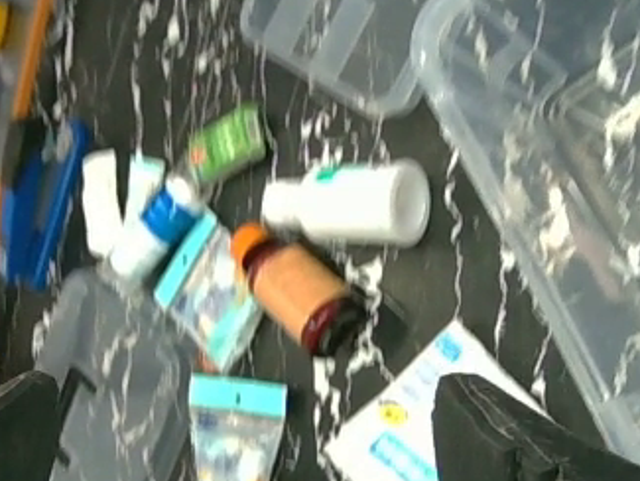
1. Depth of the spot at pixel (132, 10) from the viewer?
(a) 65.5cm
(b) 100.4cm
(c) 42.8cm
a
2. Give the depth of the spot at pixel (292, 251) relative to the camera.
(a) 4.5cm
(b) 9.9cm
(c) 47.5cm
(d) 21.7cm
c
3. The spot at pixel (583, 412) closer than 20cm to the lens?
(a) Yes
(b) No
b
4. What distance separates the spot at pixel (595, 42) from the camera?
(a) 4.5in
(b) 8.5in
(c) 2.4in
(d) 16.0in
d
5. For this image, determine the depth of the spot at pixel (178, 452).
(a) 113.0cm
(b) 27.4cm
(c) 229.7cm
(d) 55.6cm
d
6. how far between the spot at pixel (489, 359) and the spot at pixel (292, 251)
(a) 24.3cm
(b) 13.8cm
b
